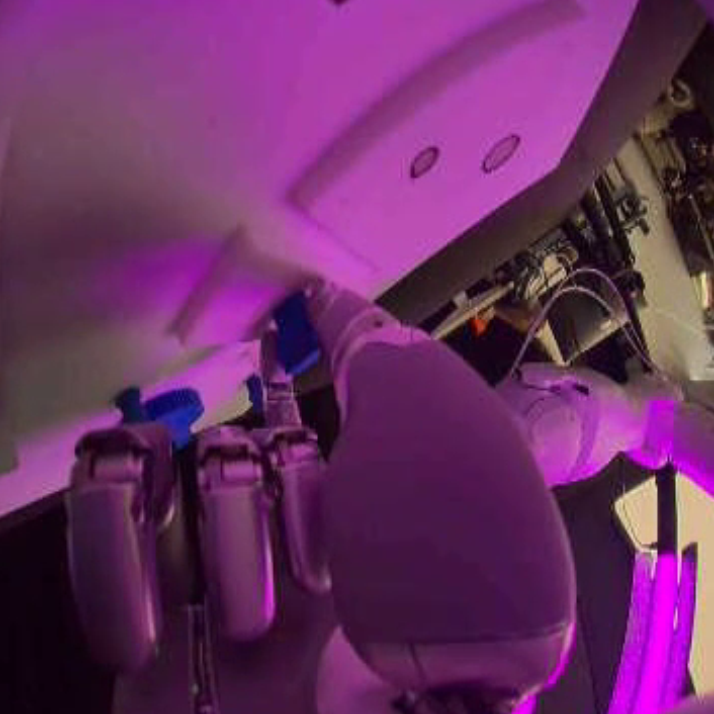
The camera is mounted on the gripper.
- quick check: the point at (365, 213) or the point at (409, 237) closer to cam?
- the point at (365, 213)
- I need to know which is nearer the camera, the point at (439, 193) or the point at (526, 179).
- the point at (439, 193)
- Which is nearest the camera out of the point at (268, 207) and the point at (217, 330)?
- the point at (268, 207)
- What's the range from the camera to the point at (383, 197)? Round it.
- 4 in
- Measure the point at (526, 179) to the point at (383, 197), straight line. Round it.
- 6 in
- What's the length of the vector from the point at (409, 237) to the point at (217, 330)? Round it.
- 4 in
